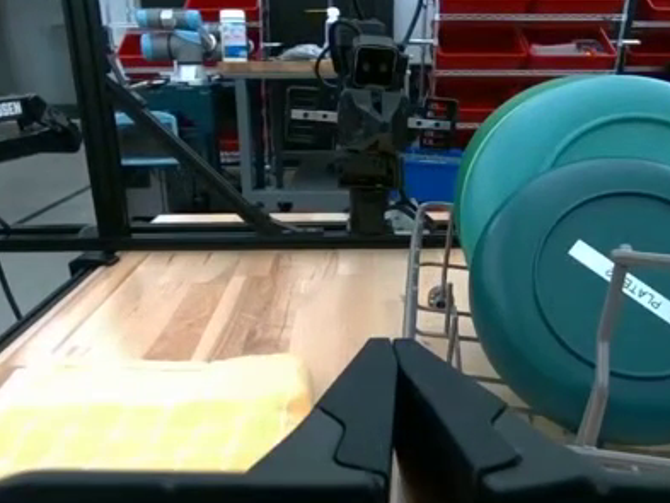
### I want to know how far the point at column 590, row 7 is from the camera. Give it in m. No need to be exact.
3.36m

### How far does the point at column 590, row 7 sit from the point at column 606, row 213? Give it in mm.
3620mm

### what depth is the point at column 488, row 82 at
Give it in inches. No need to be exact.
138in

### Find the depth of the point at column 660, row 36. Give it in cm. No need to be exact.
359cm

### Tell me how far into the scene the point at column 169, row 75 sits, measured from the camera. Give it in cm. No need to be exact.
247cm

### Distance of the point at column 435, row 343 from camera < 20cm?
no

